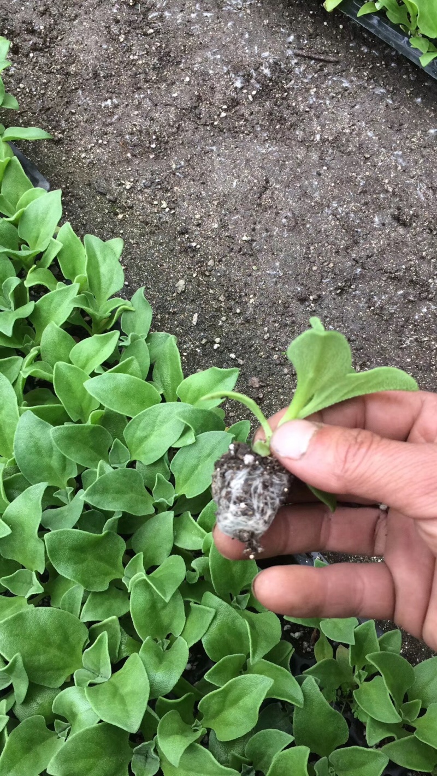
Operator: I'm about to grab the potting soil clump. How wide is it?
Robot: 2.4 cm
Operator: depth of the potting soil clump
Robot: 26.1 cm
Operator: I need the length of the potting soil clump.
Robot: 3.6 cm
